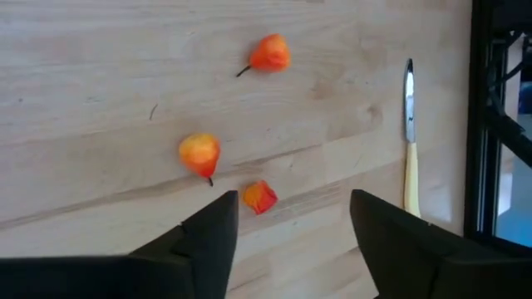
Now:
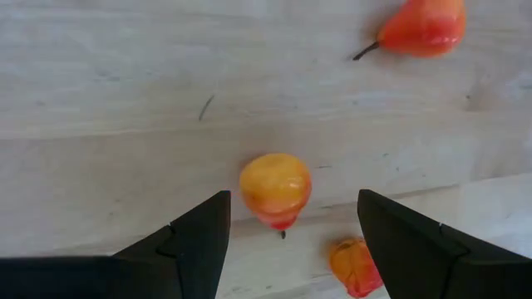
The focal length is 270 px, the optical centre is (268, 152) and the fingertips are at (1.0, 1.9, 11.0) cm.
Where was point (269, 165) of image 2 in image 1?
[194, 138]
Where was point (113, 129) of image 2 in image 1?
[98, 129]
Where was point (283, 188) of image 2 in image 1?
[202, 148]
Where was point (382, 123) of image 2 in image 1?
[263, 111]
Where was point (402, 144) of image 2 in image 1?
[278, 123]
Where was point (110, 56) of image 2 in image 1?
[93, 88]
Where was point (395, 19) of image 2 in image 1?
[255, 52]
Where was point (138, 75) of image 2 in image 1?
[110, 97]
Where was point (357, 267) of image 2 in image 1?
[259, 196]
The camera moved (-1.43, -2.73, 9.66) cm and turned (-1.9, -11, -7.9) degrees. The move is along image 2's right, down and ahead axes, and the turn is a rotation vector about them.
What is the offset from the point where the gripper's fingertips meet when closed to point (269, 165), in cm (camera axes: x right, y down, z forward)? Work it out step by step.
Match in image 1: (194, 138)
Lens distortion: small
With the camera's turn undone = (194, 138) rotated by (1.9, 11, 7.9) degrees = (250, 123)
Shift in y = 123 - 165 = -42 px
Pixels from centre = 123 - 152 = -29 px
Depth = (focal length * move down - pixels from centre * move ahead) / shift = (270 * (-2.73) - (-29) * 9.66) / (-42) = (-737.1 - (-280.14)) / (-42) = -456.96 / (-42) = 10.9 cm
Right of the camera = (x - centre x) * depth / focal length = (269 - 268) * 10.9 / 270 = 0.0 cm
Down from the camera = (y - centre y) * depth / focal length = (165 - 152) * 10.9 / 270 = 0.5 cm
Offset = (right, down, depth) - fingertips = (0.0, 0.5, 10.9) - (1.0, 1.9, 11.0) = (-1.0, -1.4, -0.1) cm
Would the fingertips close on that exact spot? maybe
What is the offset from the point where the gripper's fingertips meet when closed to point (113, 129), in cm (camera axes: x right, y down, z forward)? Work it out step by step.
Match in image 1: (98, 129)
Lens distortion: small
With the camera's turn undone = (98, 129) rotated by (1.9, 11, 7.9) degrees = (167, 105)
Shift in x = 167 - 113 = 54 px
Pixels from centre = 167 - 268 = -101 px
Depth = (focal length * move right - pixels from centre * move ahead) / shift = (270 * (-1.43) - (-101) * 9.66) / 54 = (-386.1 - (-975.66)) / 54 = 589.56 / 54 = 10.9 cm
Right of the camera = (x - centre x) * depth / focal length = (113 - 268) * 10.9 / 270 = -6.3 cm
Down from the camera = (y - centre y) * depth / focal length = (129 - 152) * 10.9 / 270 = -0.9 cm
Offset = (right, down, depth) - fingertips = (-6.3, -0.9, 10.9) - (1.0, 1.9, 11.0) = (-7.3, -2.8, -0.1) cm
Would the fingertips close on that exact spot? no
